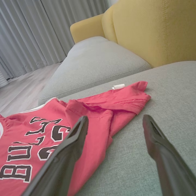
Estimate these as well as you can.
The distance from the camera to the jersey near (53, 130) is 241 mm.
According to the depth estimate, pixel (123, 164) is 161 mm from the camera.
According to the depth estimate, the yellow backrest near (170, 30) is 474 mm from the camera.
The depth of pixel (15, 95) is 2171 mm.
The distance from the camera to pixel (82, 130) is 93 mm.
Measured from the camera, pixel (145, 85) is 288 mm away.
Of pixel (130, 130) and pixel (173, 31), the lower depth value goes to pixel (130, 130).
